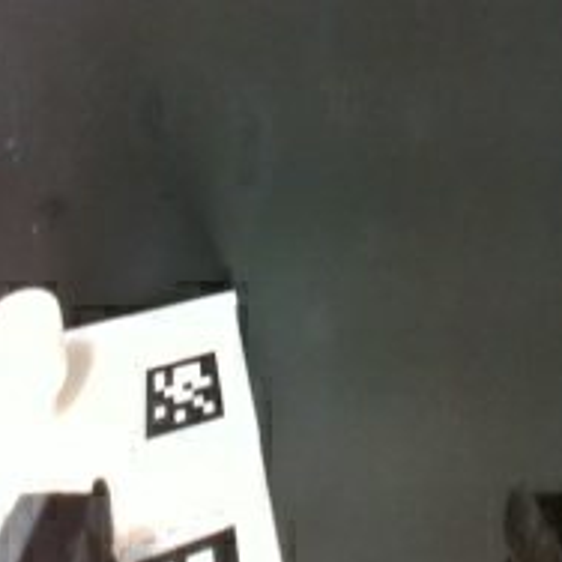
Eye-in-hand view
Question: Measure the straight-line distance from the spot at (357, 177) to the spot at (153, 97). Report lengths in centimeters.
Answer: I get 6.9 cm.

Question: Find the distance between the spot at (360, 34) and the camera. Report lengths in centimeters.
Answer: Looks like 15.3 cm.

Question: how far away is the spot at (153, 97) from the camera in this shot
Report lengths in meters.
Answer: Estimated at 0.141 m.

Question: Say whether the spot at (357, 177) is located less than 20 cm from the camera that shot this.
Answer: yes

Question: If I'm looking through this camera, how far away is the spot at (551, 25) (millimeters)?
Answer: 169 mm, roughly.

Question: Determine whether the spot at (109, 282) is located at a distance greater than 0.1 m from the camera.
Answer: yes

